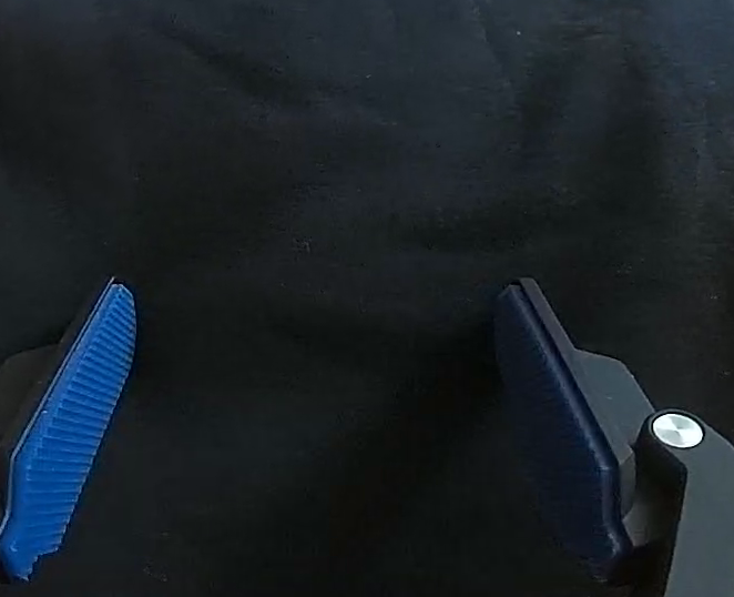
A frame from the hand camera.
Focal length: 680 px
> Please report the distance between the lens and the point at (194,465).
Its depth is about 111 mm.
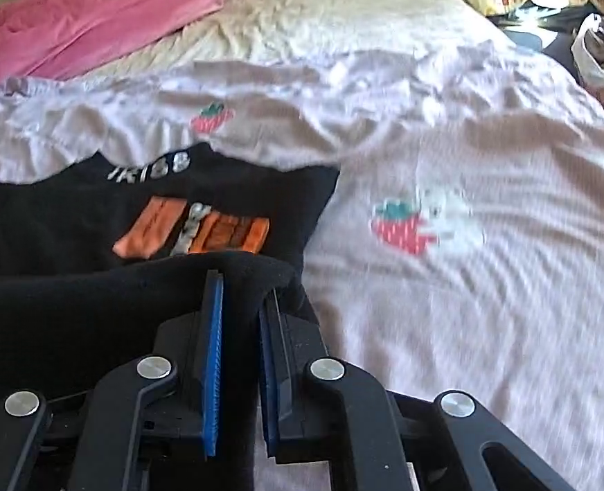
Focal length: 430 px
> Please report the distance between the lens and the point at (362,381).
Its depth is about 78 mm.
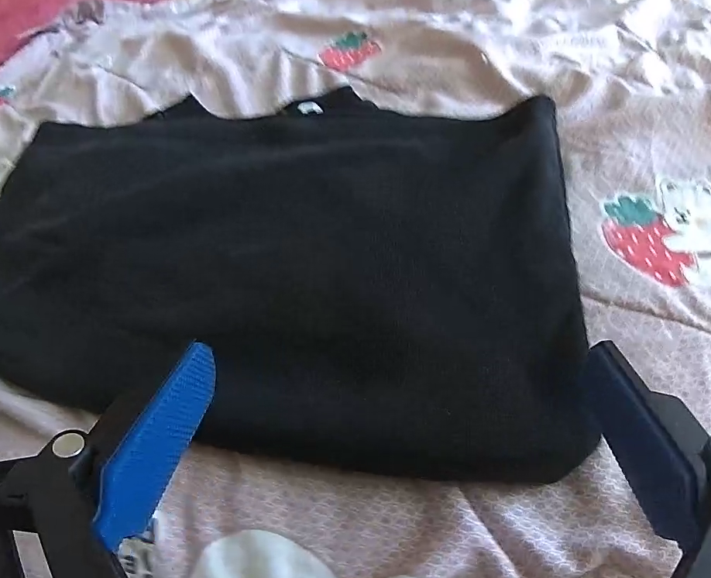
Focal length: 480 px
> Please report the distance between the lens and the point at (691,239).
Its depth is about 215 mm.
